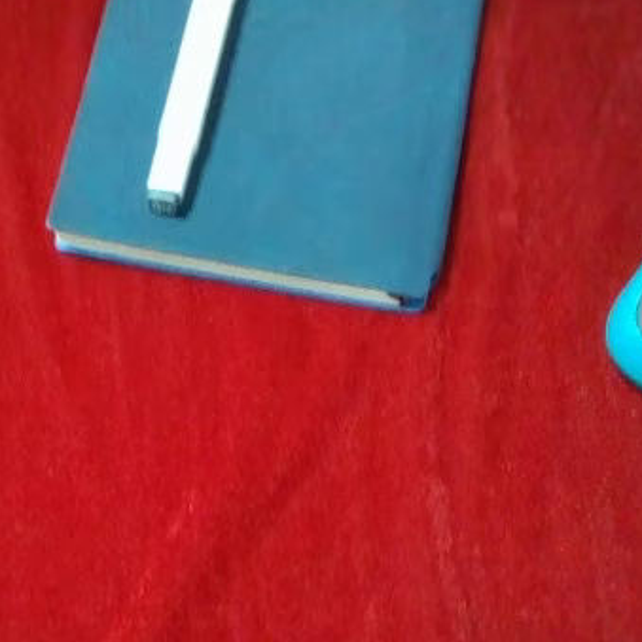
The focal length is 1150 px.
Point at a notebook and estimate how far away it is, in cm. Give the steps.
Position in the image: (330, 158)
Endpoints: (89, 64), (465, 125)
Apparent size = sqrt((465 - 89)^2 + (125 - 64)^2) = 381 px
True size ≈ 15.8 cm
Distance = focal length * true size / apparent size = 1150 * 15.8 / 381 = 47.7 cm
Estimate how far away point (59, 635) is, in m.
0.423
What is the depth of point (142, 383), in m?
0.456
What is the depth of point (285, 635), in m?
0.418
